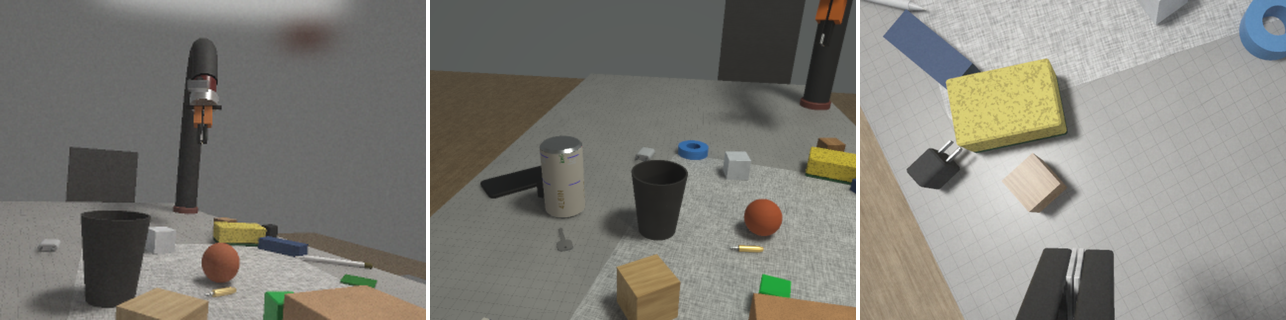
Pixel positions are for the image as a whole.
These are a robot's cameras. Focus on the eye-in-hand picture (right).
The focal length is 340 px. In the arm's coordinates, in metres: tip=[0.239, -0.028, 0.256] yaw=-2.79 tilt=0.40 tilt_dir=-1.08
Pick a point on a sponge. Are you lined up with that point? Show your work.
Sponge: pixel (1006, 106)
Where the gripper would land: (1108, 238)
Gap right in the picture ≈ -0.104 m
Gap up in the picture ≈ 0.126 m
Picture right, in the arm's axes = (cos(yaw), sin(yaw)) = (cos(-2.79), sin(-2.79)) = (-0.939, -0.344)
Picture up, in the arm's axes = (-sin(yaw), cos(yaw)) = (0.344, -0.939)
Move = gap right × picture right + gap up × picture up = -0.104 × (-0.939, -0.344) + 0.126 × (0.344, -0.939) = (0.141, -0.083) m
New position = tip + move = (0.239, -0.028) + (0.141, -0.083) = (0.380, -0.111) m
Distance to move = √(0.141² + (-0.083)²) = 0.164 m
Lined up (within 0.02 m)? 0.164 ≥ 0.02, so no
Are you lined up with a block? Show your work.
Block: pixel (1034, 184)
Where the gripper would land: (1108, 238)
Gap right in the picture ≈ -0.072 m
Gap up in the picture ≈ 0.051 m
Picture right, in the arm's axes = (cos(yaw), sin(yaw)) = (cos(-2.79), sin(-2.79)) = (-0.939, -0.344)
Picture up, in the arm's axes = (-sin(yaw), cos(yaw)) = (0.344, -0.939)
Move = gap right × picture right + gap up × picture up = -0.072 × (-0.939, -0.344) + 0.051 × (0.344, -0.939) = (0.085, -0.023) m
New position = tip + move = (0.239, -0.028) + (0.085, -0.023) = (0.324, -0.051) m
Distance to move = √(0.085² + (-0.023)²) = 0.088 m
Lined up (within 0.02 m)? 0.088 ≥ 0.02, so no
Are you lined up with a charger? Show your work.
Charger: pixel (935, 167)
Where the gripper would land: (1108, 238)
Gap right in the picture ≈ -0.174 m
Gap up in the picture ≈ 0.065 m
Picture right, in the arm's axes = (cos(yaw), sin(yaw)) = (cos(-2.79), sin(-2.79)) = (-0.939, -0.344)
Picture up, in the arm's axes = (-sin(yaw), cos(yaw)) = (0.344, -0.939)
Move = gap right × picture right + gap up × picture up = -0.174 × (-0.939, -0.344) + 0.065 × (0.344, -0.939) = (0.186, -0.001) m
New position = tip + move = (0.239, -0.028) + (0.186, -0.001) = (0.425, -0.029) m
Distance to move = √(0.186² + (-0.001)²) = 0.186 m
Lined up (within 0.02 m)? 0.186 ≥ 0.02, so no
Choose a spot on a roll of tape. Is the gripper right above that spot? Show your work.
Roll of tape: pixel (1268, 42)
Where the gripper would land: (1108, 238)
Gap right in the picture ≈ 0.157 m
Gap up in the picture ≈ 0.209 m
Picture right, in the arm's axes = (cos(yaw), sin(yaw)) = (cos(-2.79), sin(-2.79)) = (-0.939, -0.344)
Picture up, in the arm's axes = (-sin(yaw), cos(yaw)) = (0.344, -0.939)
Move = gap right × picture right + gap up × picture up = 0.157 × (-0.939, -0.344) + 0.209 × (0.344, -0.939) = (-0.076, -0.250) m
New position = tip + move = (0.239, -0.028) + (-0.076, -0.250) = (0.163, -0.278) m
Distance to move = √((-0.076)² + (-0.250)²) = 0.261 m
Lined up (within 0.02 m)? 0.261 ≥ 0.02, so no
